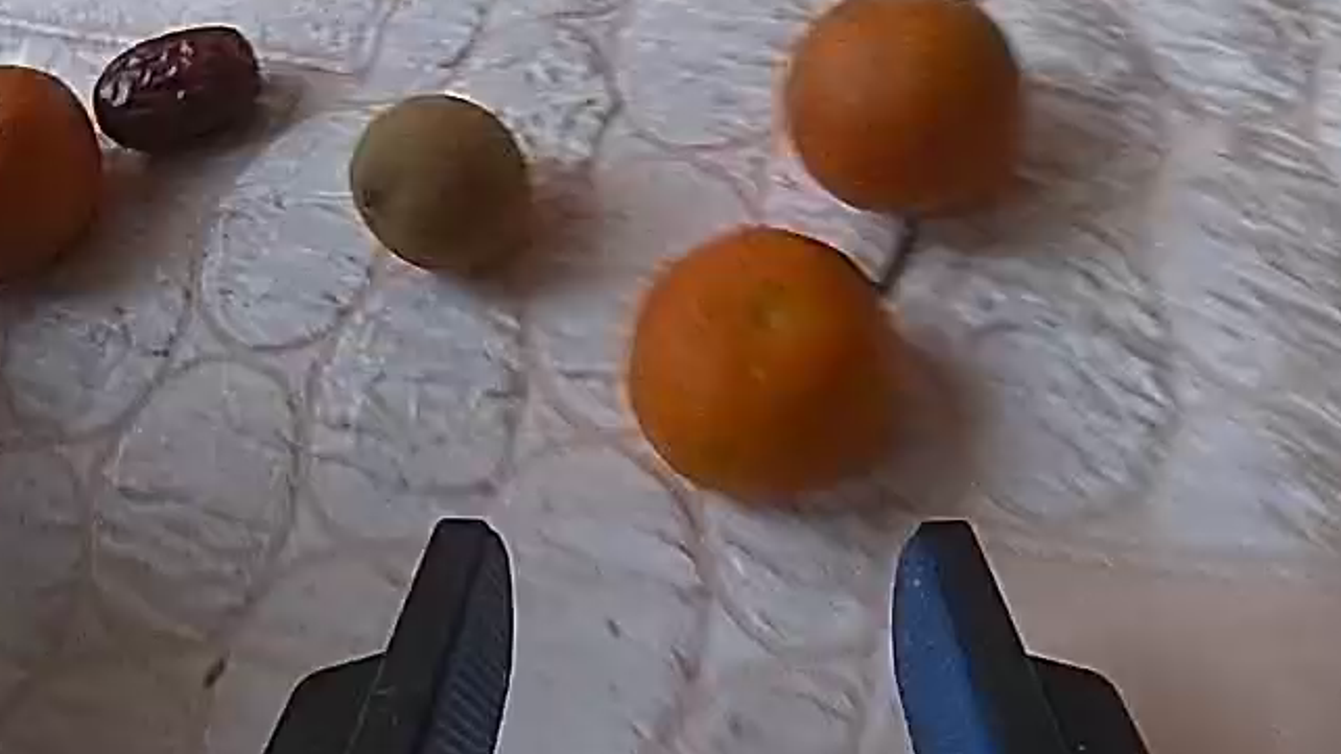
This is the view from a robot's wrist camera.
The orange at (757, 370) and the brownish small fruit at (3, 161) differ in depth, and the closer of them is the orange.
